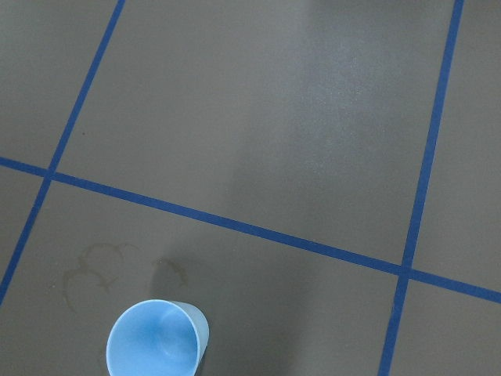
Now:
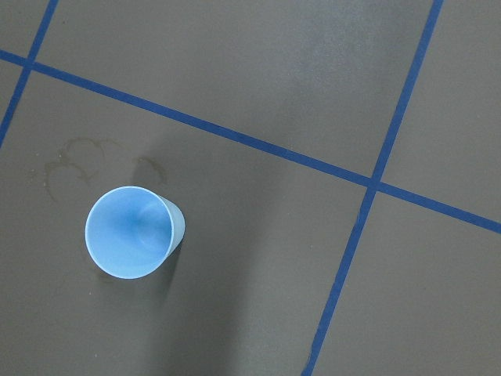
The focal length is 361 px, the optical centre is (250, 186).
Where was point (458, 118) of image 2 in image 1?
[482, 196]
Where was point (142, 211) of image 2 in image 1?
[163, 316]
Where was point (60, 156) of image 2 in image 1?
[79, 263]
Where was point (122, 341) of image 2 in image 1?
out of view
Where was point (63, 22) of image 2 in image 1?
[82, 132]
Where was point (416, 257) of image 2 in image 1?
[463, 350]
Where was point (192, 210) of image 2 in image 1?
[216, 312]
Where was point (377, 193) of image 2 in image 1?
[410, 281]
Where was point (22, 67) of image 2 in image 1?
[43, 178]
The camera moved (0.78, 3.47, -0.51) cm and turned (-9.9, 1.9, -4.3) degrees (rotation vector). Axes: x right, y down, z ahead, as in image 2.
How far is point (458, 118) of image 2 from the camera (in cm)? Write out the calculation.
Same point in image 1: (482, 196)
Lens distortion: small
Without the rotation = (482, 196) rotated by (9.9, -1.9, 4.3) degrees = (468, 151)
Parallax in y = 151 - 118 = 33 px
Pixels from centre = 151 - 186 = -35 px
Depth = (focal length * move down - pixels from centre * move ahead) / parallax = (361 * 3.47 - (-35) * (-0.51)) / 33 = (1252.67 - 17.85) / 33 = 1234.82 / 33 = 37.4 cm
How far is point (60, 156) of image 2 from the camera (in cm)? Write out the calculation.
Same point in image 1: (79, 263)
Lens distortion: small
Without the rotation = (79, 263) rotated by (9.9, -1.9, 4.3) degrees = (64, 187)
Parallax in y = 187 - 156 = 31 px
Pixels from centre = 187 - 186 = 1 px
Depth = (focal length * move down - pixels from centre * move ahead) / parallax = (361 * 3.47 - 1 * (-0.51)) / 31 = (1252.67 - (-0.51)) / 31 = 1253.18 / 31 = 40.4 cm
